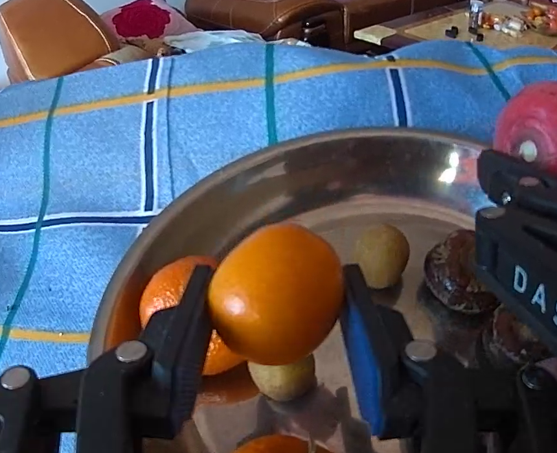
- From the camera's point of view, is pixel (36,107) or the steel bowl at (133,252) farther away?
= pixel (36,107)
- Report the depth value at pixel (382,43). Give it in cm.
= 130.5
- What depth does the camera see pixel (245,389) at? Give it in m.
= 0.154
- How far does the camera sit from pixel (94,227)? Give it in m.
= 0.222
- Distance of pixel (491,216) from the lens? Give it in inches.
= 3.5
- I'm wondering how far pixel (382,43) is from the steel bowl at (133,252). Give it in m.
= 1.397
